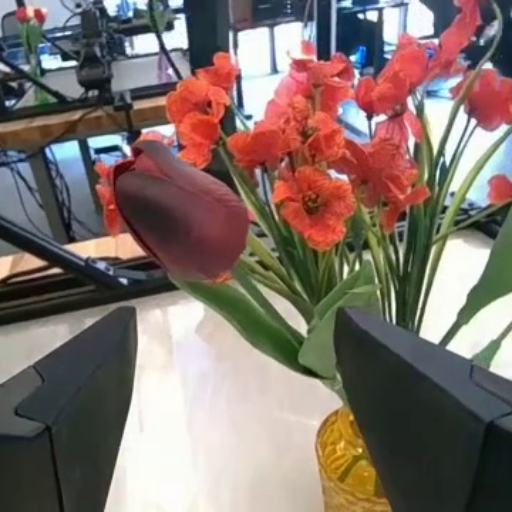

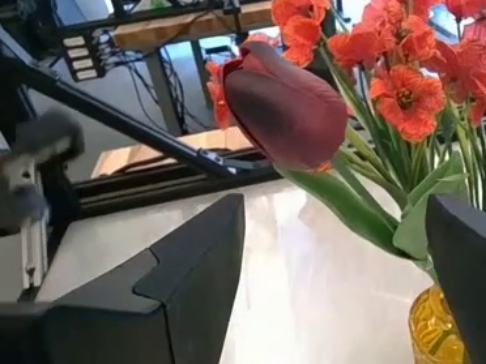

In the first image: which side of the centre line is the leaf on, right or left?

right

